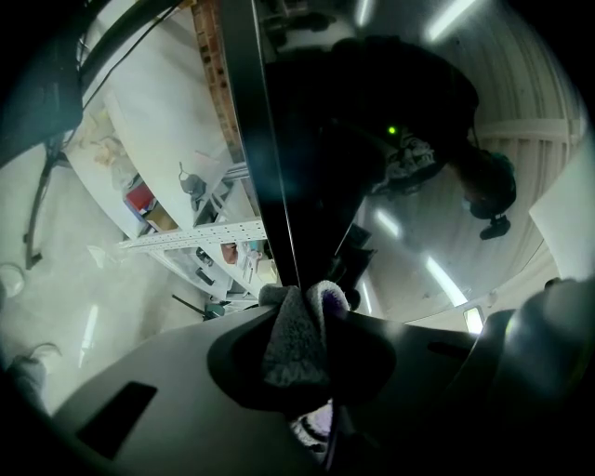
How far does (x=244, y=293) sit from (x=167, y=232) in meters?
1.175

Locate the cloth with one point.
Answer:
[297,336]

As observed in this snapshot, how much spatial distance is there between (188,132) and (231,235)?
491 mm

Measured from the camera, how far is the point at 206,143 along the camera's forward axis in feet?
1.829

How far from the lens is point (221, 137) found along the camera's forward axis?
2.304 feet

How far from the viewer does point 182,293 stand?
3.340 feet

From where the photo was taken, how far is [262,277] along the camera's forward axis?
1209 millimetres

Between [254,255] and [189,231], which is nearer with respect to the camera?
[189,231]

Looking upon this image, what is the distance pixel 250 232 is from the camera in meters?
0.542

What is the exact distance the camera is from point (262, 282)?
1301 mm

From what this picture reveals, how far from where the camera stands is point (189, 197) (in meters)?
0.473

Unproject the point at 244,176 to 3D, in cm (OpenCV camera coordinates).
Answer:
(-37.9, -44.1, 93.5)

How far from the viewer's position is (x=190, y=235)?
0.522 meters

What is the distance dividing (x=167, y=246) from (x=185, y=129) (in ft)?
1.846

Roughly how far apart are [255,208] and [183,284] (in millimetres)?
987

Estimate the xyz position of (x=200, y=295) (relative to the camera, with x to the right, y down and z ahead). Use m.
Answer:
(-1.005, 0.609, 1.242)

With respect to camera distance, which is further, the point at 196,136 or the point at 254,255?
the point at 254,255

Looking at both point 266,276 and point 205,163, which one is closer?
point 205,163
